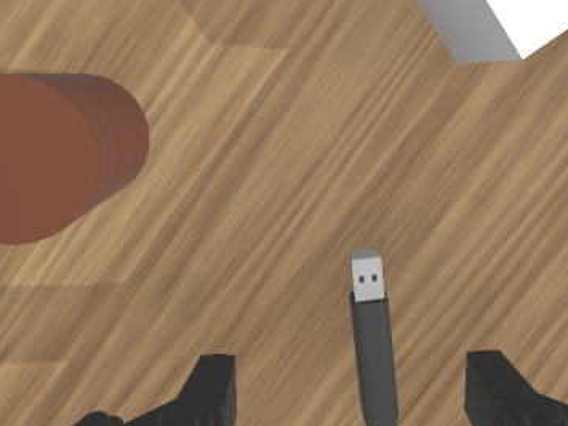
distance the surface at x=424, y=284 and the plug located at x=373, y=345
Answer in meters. Estimated: 0.024 m.
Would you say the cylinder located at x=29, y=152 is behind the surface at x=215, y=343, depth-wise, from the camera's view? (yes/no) No
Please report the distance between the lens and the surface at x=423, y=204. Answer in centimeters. 15.2 cm from the camera.
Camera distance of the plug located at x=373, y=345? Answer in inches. The depth is 5.9 in.
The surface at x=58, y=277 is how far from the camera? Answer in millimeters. Close to 159 mm.
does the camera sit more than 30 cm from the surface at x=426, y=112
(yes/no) No
